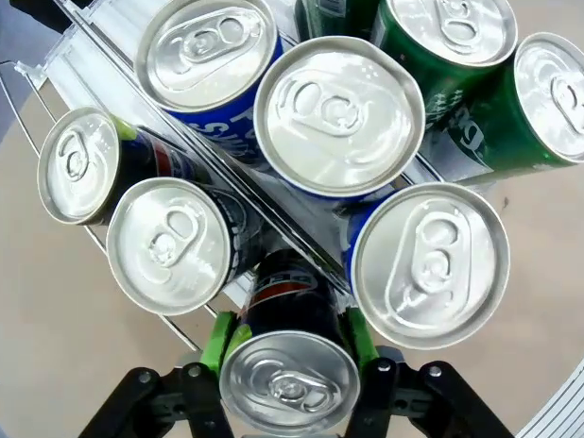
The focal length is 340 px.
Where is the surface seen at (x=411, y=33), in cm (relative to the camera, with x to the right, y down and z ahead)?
(3.9, -6.1, 9.6)

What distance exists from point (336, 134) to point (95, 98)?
25.5cm

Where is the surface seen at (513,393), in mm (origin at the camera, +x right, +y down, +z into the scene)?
(197, 154, 228)

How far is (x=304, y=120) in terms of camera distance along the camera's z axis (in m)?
0.099

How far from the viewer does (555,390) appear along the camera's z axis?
22.3 centimetres

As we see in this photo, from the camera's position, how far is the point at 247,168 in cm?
23.9

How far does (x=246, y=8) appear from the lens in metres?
0.101

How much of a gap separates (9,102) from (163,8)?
32.2cm

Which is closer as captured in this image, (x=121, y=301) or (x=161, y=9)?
(x=161, y=9)

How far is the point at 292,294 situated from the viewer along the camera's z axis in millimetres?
131

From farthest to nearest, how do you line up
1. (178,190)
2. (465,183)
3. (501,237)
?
(465,183) → (178,190) → (501,237)

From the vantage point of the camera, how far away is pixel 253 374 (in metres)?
0.107

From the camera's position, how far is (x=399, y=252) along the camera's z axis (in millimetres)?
96

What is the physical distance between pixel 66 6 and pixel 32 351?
1.172 feet

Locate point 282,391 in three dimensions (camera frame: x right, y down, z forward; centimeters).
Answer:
(-0.3, 5.9, 10.7)

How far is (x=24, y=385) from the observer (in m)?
0.273

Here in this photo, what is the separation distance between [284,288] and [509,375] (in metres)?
0.236

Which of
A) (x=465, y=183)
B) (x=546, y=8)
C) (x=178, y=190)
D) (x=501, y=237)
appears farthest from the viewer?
(x=546, y=8)

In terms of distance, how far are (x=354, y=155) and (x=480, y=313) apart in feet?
0.215

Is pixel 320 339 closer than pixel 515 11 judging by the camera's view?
Yes

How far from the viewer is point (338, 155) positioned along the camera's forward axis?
0.325 feet

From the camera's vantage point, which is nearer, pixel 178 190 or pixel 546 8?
pixel 178 190

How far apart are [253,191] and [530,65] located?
0.189m
